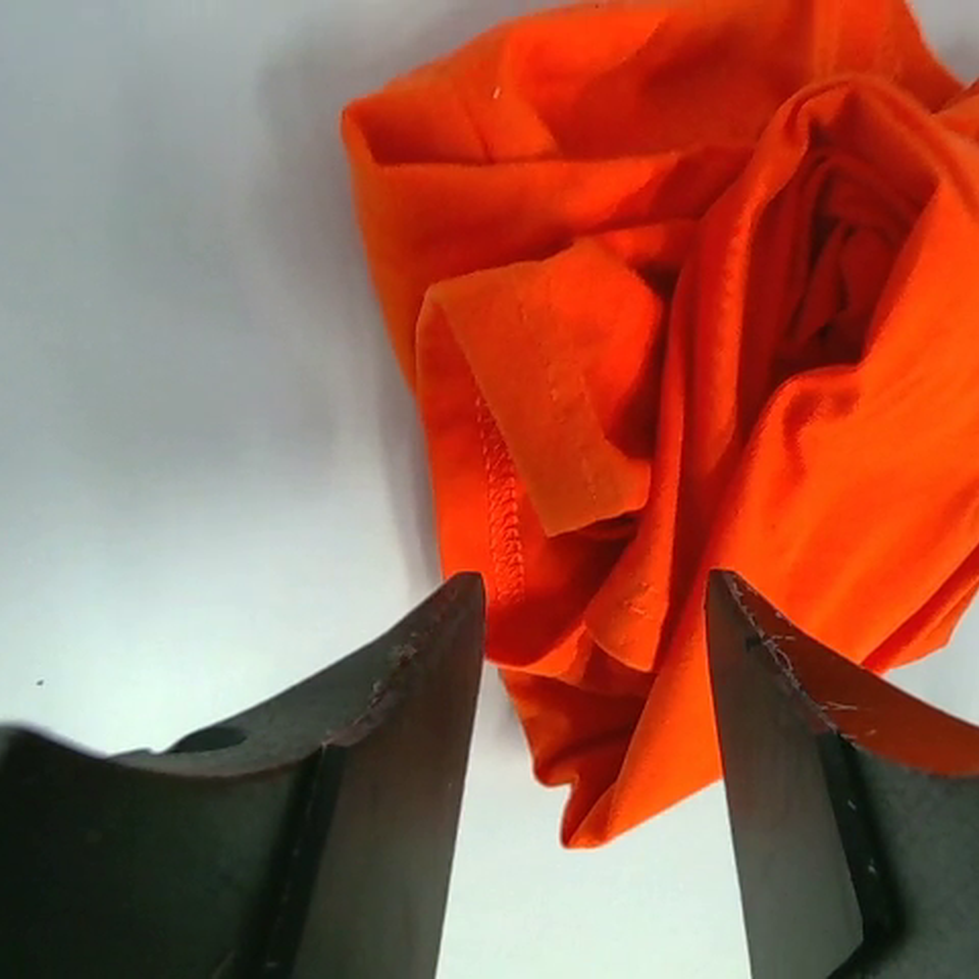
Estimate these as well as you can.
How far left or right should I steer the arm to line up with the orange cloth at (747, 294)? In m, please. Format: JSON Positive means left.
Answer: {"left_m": -0.032}
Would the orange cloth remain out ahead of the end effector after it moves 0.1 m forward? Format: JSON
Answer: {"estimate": false}
